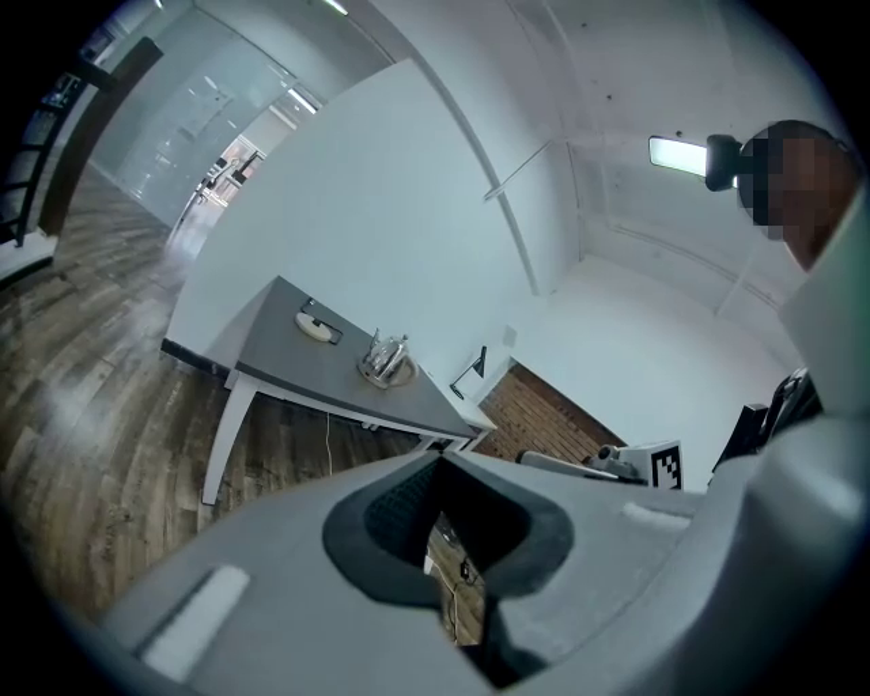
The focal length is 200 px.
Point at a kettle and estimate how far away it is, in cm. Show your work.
Position in the image: (388, 366)
Edge pixels: (359, 368), (408, 351)
Size in pixels = sqrt((408 - 359)**2 + (368 - 351)**2) = 52 px
Physical size ~ 19.7 cm
Depth = focal length * physical size / size in pixels = 200 * 19.7 / 52 = 75.8 cm
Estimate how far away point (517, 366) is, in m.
2.255
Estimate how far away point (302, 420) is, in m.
1.195
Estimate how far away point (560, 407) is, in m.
1.794
